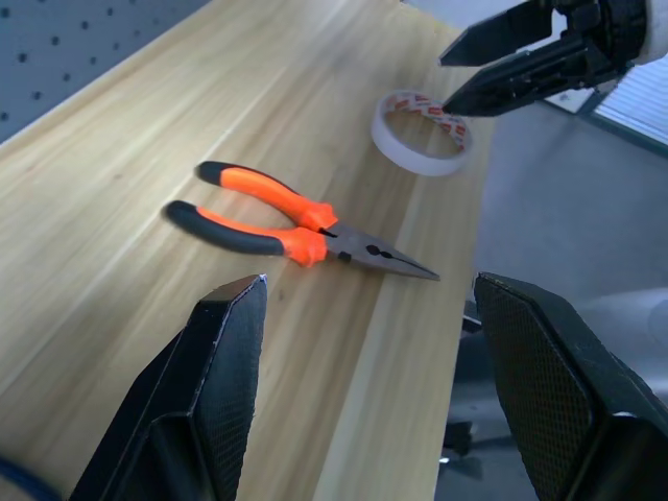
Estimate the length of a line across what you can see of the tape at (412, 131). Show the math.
Physical size ≈ 8.5 cm
Opposite edges: (374, 114), (469, 156)
Size in pixels = √((469 − 374)² + (156 − 114)²) = 104 px
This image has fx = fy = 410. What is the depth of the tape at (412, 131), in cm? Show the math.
Depth = focal length × physical size / size in pixels = 410 × 8.5 / 104 = 33.5 cm
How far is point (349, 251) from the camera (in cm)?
24.8
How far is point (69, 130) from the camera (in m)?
0.269
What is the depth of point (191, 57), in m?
0.347
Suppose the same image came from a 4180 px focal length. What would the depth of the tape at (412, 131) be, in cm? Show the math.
Depth = focal length × physical size / size in pixels = 4180 × 8.5 / 104 = 341.6 cm
